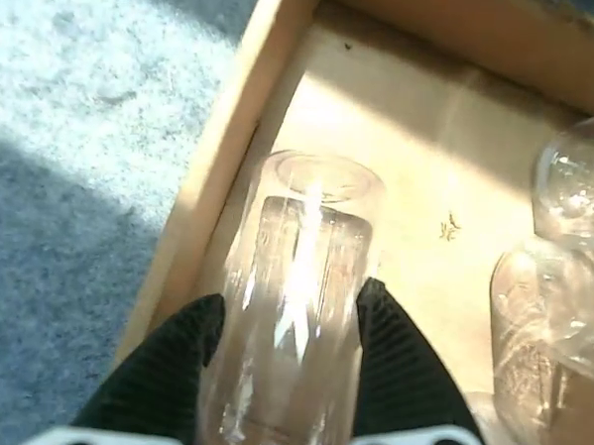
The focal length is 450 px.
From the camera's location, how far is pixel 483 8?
0.430 feet

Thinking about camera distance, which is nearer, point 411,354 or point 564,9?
point 411,354

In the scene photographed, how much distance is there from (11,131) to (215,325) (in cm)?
10.6

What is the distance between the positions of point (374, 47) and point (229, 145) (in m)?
0.06

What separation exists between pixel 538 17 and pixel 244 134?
0.300ft

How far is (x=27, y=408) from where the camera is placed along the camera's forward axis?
15.9 centimetres

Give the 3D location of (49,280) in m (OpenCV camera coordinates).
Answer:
(-0.086, 0.020, 0.157)

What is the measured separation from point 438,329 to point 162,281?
0.316 feet

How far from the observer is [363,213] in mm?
147

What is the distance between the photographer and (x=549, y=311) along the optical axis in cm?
15.6

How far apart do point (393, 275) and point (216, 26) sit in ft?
0.35

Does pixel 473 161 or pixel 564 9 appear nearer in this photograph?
pixel 564 9

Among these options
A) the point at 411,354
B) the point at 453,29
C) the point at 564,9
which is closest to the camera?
the point at 411,354

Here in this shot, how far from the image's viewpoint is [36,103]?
15.6cm

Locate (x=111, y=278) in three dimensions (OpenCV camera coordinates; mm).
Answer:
(-65, 20, 158)

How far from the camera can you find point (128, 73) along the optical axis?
0.511 feet

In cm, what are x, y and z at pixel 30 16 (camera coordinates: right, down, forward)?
(-9.2, -7.1, 15.5)

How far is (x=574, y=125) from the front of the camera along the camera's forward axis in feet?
0.51

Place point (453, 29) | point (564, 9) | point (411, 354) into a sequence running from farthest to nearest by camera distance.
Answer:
point (453, 29) → point (564, 9) → point (411, 354)

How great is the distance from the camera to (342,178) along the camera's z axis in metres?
0.15

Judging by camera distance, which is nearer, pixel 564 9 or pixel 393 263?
pixel 564 9

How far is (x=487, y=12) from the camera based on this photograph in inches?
5.20

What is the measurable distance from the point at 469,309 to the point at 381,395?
8.2cm
